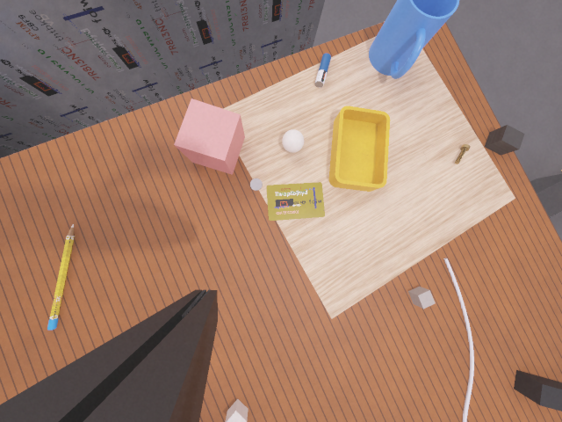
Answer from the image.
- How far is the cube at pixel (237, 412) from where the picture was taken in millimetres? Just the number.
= 257
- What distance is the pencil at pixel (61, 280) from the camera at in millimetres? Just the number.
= 265
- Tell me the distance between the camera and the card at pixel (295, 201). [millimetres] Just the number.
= 307
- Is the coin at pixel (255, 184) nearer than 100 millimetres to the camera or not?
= No
